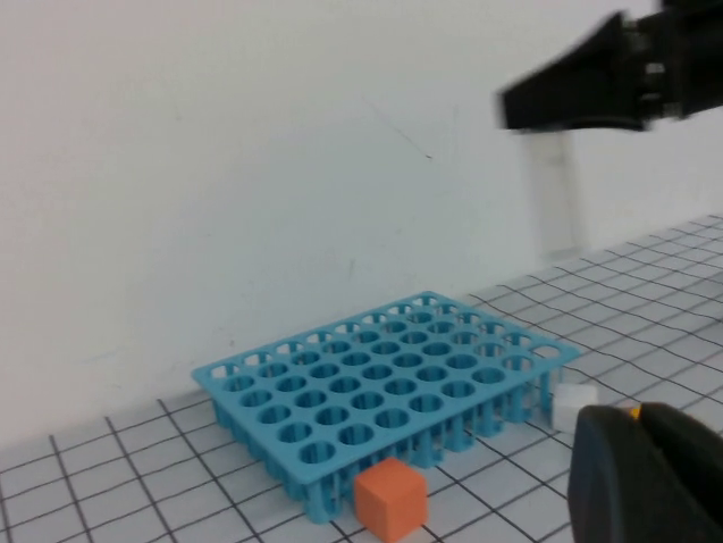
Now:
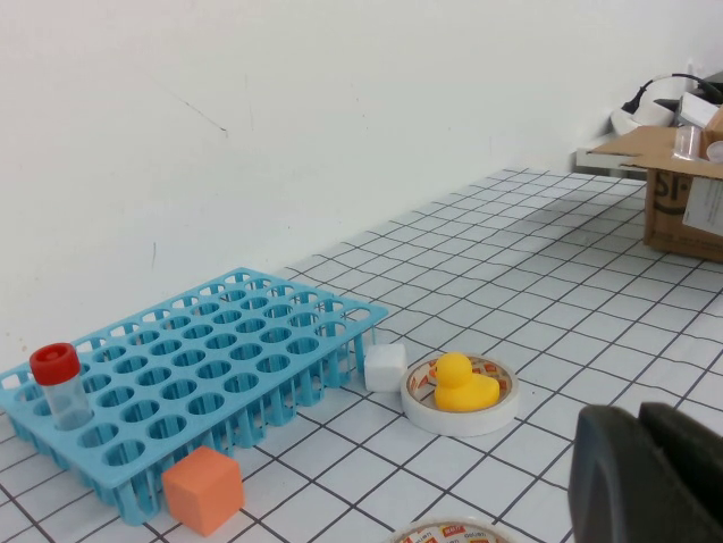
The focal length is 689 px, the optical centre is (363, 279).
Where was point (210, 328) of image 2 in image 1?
[397, 347]
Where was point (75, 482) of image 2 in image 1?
[266, 473]
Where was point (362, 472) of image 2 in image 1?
[546, 510]
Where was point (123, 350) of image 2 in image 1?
[317, 356]
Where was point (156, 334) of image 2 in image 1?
[346, 345]
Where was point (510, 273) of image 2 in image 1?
[714, 326]
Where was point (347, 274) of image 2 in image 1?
[533, 308]
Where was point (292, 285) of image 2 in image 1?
[478, 314]
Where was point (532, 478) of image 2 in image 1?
out of view
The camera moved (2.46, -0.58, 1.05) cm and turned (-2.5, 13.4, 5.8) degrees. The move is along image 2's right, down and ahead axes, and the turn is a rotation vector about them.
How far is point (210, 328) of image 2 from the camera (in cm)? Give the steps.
In image 1: (397, 347)
Lens distortion: small
Corrected for the turn = (397, 347) rotated by (2.5, -13.4, -5.8) degrees = (240, 322)
Shift in x = 240 - 210 = 30 px
Pixels from centre = 240 - 363 = -123 px
Depth = (focal length * move right - pixels from centre * move ahead) / shift = (689 * 2.46 - (-123) * 1.05) / 30 = (1694.94 - (-129.15)) / 30 = 1824.09 / 30 = 60.8 cm
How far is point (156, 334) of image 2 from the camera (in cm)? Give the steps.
In image 1: (346, 345)
Lens distortion: small
Corrected for the turn = (346, 345) rotated by (2.5, -13.4, -5.8) degrees = (187, 326)
Shift in x = 187 - 156 = 31 px
Pixels from centre = 187 - 363 = -176 px
Depth = (focal length * move right - pixels from centre * move ahead) / shift = (689 * 2.46 - (-176) * 1.05) / 31 = (1694.94 - (-184.8)) / 31 = 1879.74 / 31 = 60.6 cm
